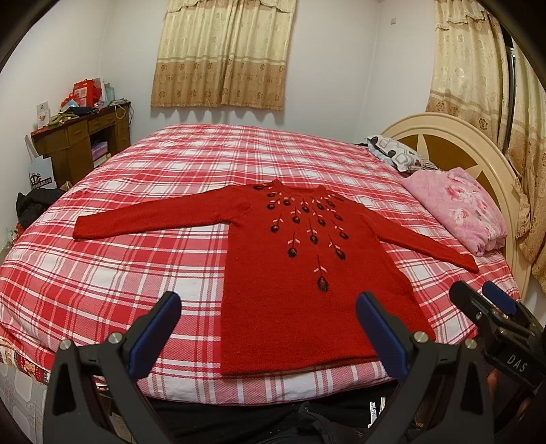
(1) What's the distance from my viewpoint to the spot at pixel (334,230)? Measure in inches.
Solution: 16.3
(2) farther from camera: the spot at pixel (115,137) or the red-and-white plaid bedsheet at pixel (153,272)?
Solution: spot at pixel (115,137)
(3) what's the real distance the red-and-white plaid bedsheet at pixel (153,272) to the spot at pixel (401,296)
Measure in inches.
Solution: 15.5
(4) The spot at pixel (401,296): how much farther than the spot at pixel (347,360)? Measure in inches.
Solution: 2.6
